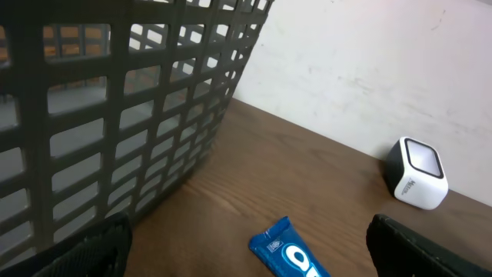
So is the blue Oreo pack left of the fingers, or right of them? Return JSON. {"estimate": "right"}
Approach-axis distance from fingertips to the blue Oreo pack, please. Measure in meters. Return JSON. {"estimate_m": 0.12}
Up or down in the image to point at the blue Oreo pack? Return JSON. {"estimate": "down"}
